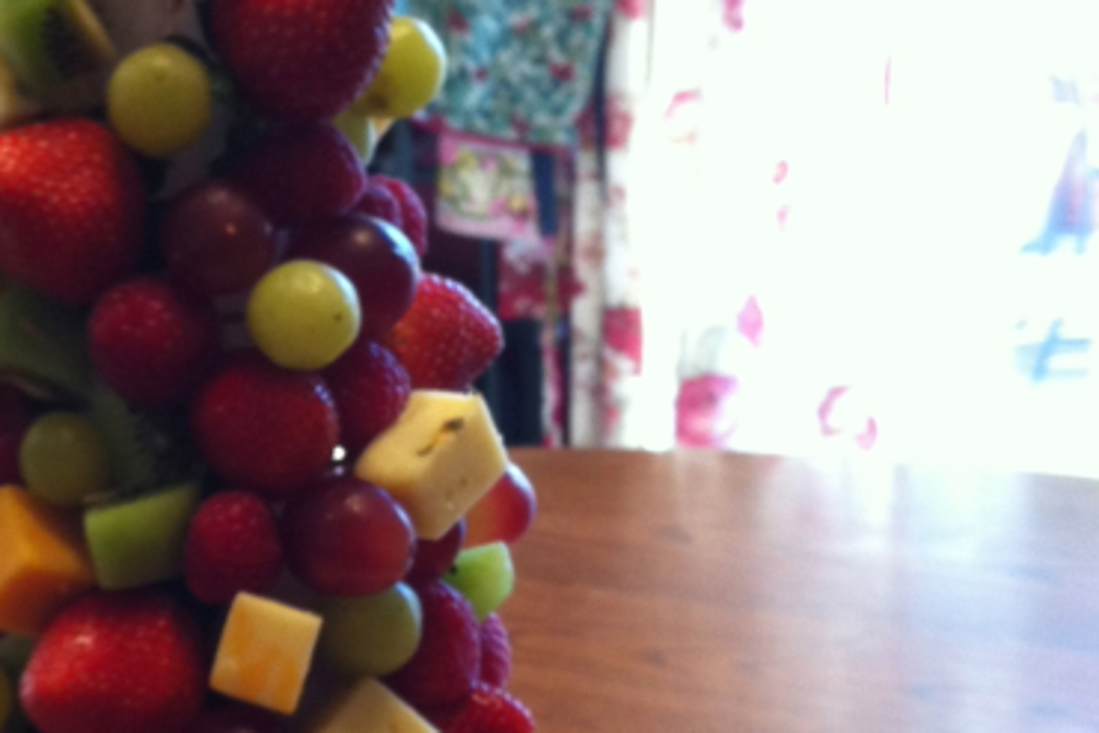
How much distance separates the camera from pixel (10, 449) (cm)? 63.7
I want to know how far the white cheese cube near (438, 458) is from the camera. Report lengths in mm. 615
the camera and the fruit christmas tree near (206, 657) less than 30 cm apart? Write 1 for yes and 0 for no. 0
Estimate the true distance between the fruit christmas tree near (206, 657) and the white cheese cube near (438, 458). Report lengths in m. 0.058
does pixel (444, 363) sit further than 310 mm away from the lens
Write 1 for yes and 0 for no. 1
